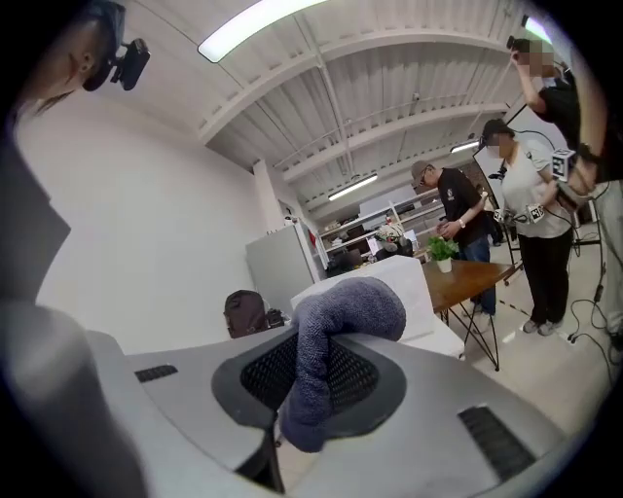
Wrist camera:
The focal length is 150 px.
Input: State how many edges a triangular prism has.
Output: Nine edges
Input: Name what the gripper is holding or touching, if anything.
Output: A dark blue-grey fabric item
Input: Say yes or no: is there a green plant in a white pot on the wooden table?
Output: Yes, a green plant in a white pot is on the table.
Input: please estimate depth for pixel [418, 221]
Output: 3.88 m.
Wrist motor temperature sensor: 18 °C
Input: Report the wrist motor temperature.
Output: The wrist motor temperature is 18 °C.
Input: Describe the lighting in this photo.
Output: Bright indoor light from ceiling fixtures
